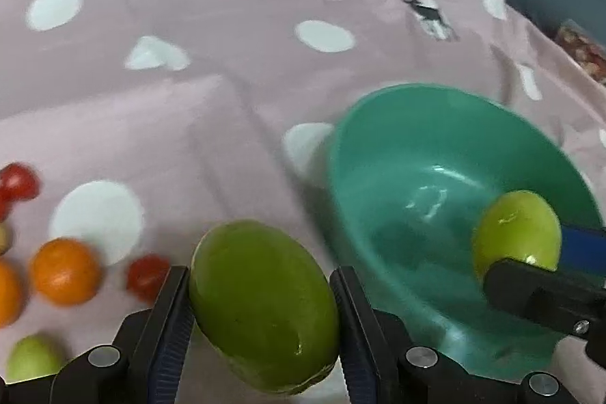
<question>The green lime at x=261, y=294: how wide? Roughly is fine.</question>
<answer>3 cm</answer>
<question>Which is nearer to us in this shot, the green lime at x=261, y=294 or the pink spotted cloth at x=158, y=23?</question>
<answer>the green lime</answer>
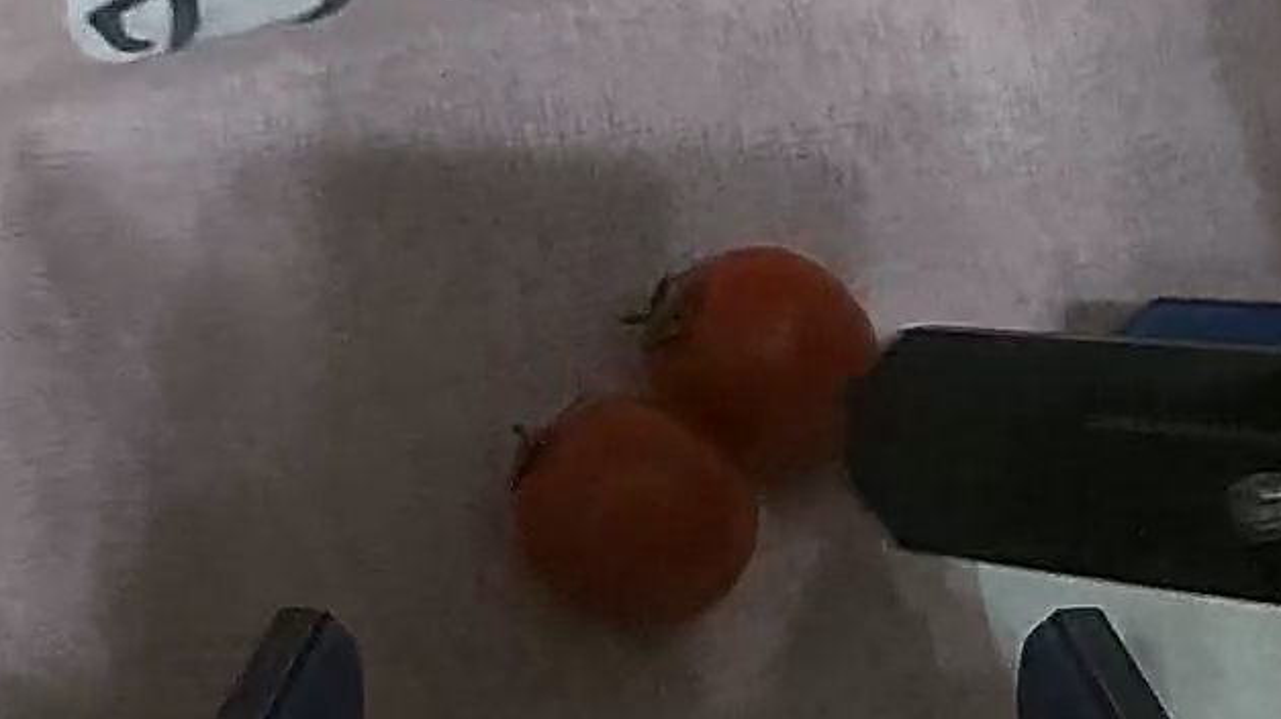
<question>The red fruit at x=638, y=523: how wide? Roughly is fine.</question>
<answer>3 cm</answer>
